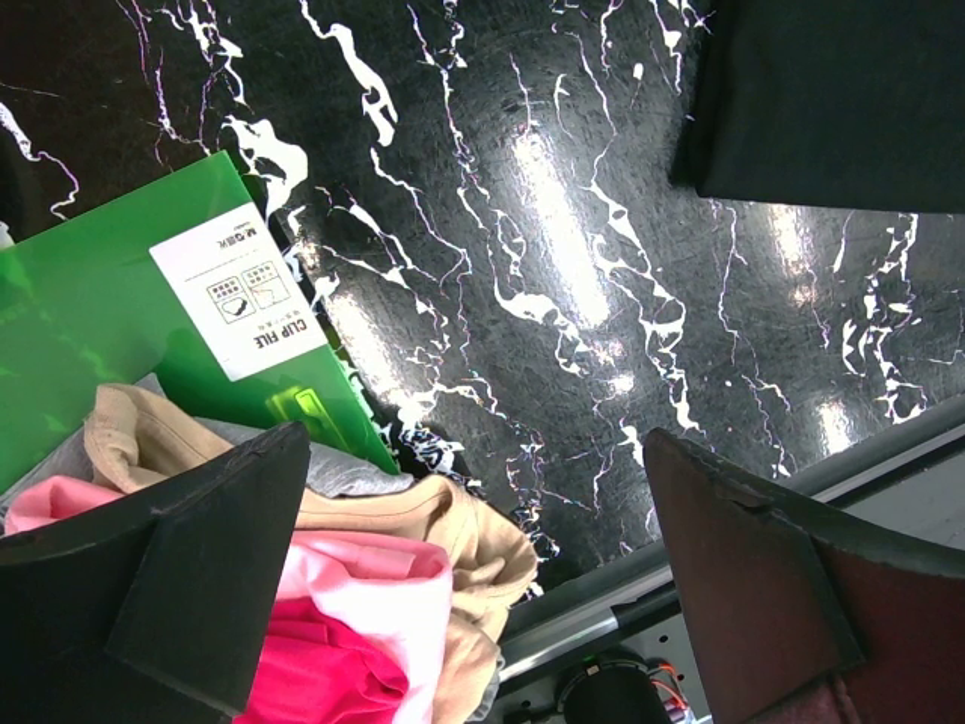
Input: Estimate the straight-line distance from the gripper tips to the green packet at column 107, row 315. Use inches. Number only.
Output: 8.4
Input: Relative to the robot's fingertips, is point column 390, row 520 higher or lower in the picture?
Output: lower
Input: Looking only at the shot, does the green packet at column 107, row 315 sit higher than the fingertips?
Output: yes
